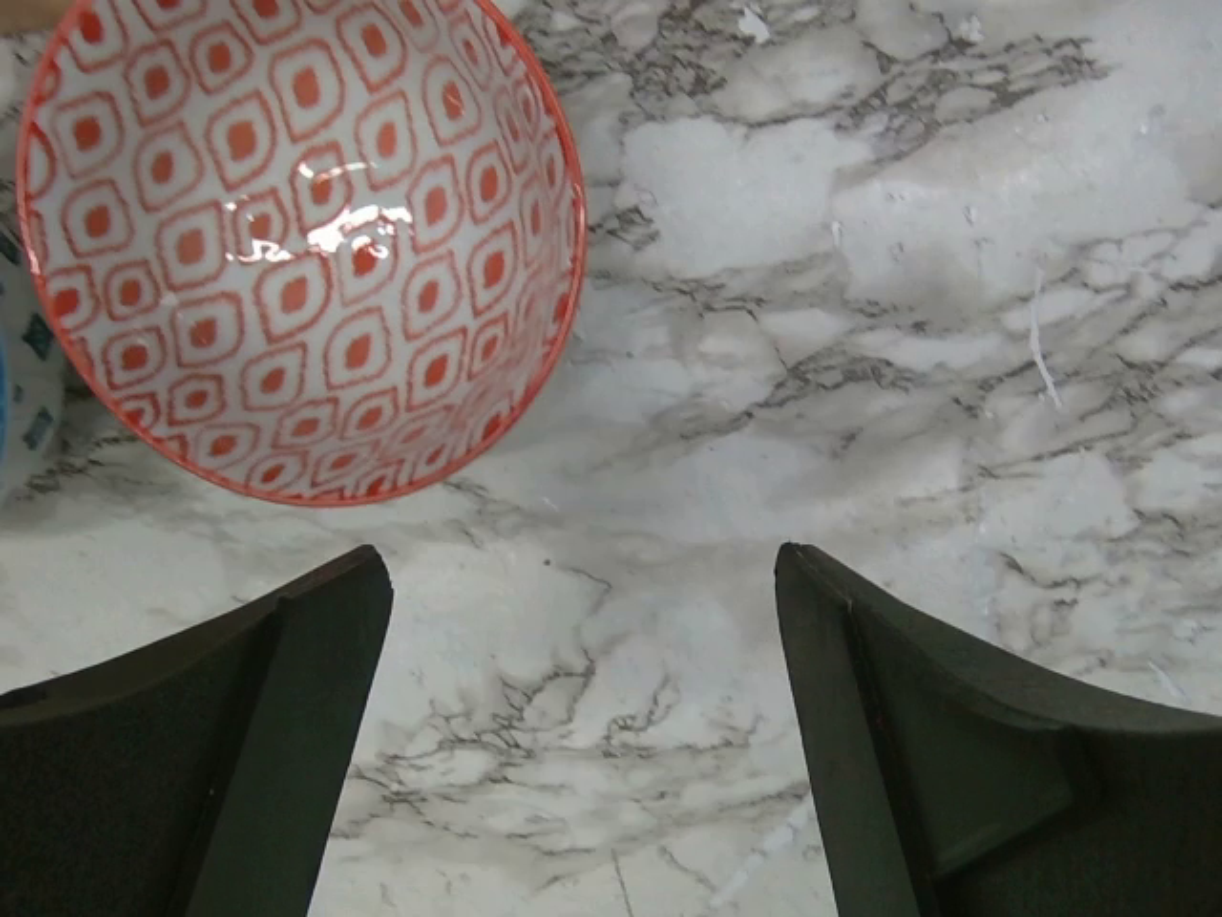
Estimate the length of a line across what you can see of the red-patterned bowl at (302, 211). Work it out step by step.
True size ≈ 11.6 cm
Edge pixels: (29, 253), (583, 253)
Size in pixels = 583 − 29 = 554 px
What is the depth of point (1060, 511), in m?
0.219
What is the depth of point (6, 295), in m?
0.167
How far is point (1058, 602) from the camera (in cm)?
22.5
